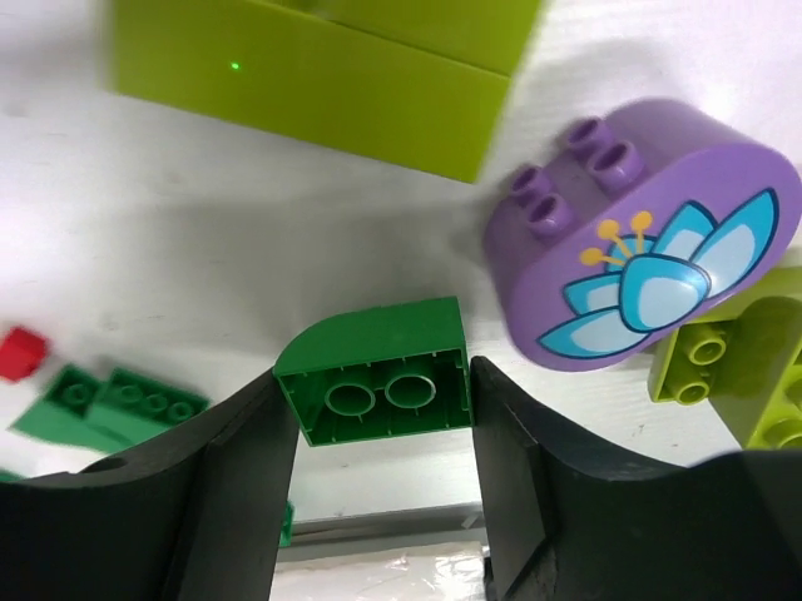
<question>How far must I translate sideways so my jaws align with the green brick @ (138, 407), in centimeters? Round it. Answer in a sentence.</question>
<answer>Measured sideways from the fingers, the position of the green brick @ (138, 407) is 8 cm to the left.</answer>
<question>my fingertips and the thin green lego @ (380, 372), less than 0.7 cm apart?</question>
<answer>no</answer>
